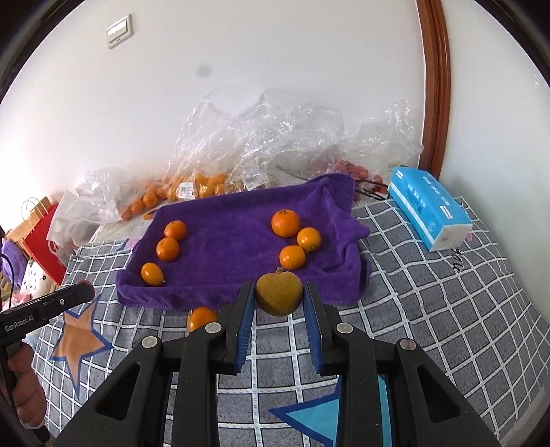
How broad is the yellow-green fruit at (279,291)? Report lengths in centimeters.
2.6

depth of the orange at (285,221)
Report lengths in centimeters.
30.9

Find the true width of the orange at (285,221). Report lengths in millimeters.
42

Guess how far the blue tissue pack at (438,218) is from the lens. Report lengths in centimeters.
23.5

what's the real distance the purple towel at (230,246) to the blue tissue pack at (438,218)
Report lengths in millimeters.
317

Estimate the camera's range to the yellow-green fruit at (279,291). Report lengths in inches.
4.3

